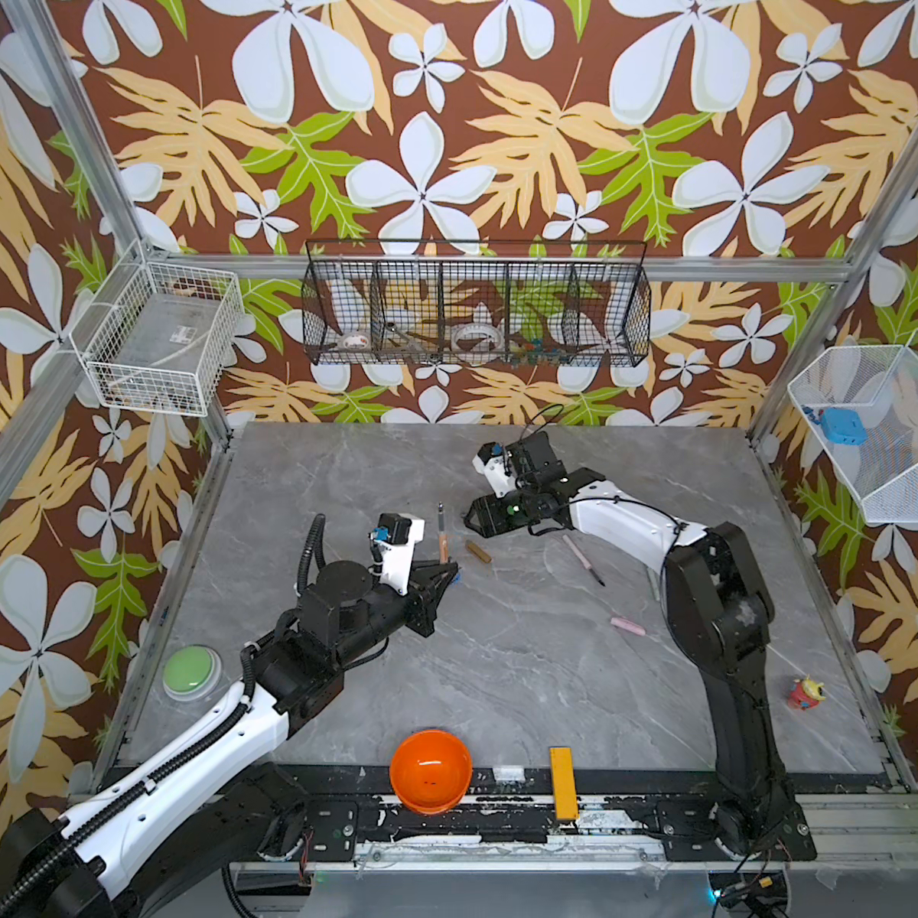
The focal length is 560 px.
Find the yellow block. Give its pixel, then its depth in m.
(561, 763), 0.803 m
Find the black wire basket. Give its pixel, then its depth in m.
(461, 301), 0.988 m
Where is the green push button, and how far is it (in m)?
(189, 668), 0.881 m
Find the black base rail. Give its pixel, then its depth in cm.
(363, 805), 78.2 cm
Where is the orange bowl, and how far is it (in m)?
(431, 770), 0.784 m
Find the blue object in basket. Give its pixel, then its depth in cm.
(840, 424), 87.4 cm
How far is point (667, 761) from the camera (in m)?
0.812
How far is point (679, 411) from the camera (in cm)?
123.5
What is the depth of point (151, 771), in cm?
46.2
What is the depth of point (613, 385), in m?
1.173
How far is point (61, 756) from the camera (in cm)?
77.1
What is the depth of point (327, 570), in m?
0.581
